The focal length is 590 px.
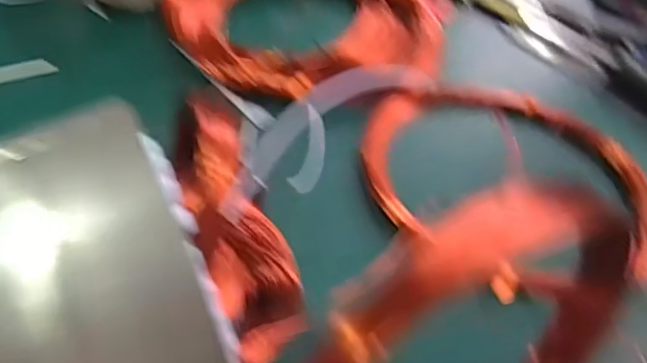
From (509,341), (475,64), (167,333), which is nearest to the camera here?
(167,333)

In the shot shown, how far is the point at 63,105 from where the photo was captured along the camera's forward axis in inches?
20.79

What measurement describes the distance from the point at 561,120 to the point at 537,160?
1.47 inches

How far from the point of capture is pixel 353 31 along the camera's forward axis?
0.540 metres

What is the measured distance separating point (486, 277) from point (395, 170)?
0.147 meters

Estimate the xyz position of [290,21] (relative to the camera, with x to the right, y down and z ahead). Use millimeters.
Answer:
(-36, -169, 611)

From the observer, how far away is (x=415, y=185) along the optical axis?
1.746 feet

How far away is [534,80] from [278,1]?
0.259 metres

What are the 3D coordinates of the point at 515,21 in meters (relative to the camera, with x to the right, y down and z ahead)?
(0.175, -0.151, 0.561)

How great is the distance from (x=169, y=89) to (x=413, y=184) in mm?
243

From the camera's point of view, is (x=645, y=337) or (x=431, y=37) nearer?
(x=645, y=337)

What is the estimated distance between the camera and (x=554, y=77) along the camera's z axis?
0.547m

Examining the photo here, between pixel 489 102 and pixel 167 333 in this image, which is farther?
pixel 489 102

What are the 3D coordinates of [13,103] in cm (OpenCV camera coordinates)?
(-28.2, -7.1, 50.8)

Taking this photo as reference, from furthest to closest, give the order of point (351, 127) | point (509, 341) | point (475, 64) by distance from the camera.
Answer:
point (475, 64), point (351, 127), point (509, 341)

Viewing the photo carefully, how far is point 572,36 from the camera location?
0.552 meters

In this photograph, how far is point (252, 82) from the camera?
0.492 meters

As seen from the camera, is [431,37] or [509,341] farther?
[431,37]

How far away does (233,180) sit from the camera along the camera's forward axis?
0.820 ft

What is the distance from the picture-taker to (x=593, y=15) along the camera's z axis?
0.554 meters

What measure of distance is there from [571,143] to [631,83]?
9.4 centimetres

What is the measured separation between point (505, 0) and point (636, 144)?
0.556ft

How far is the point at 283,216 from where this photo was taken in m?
0.467
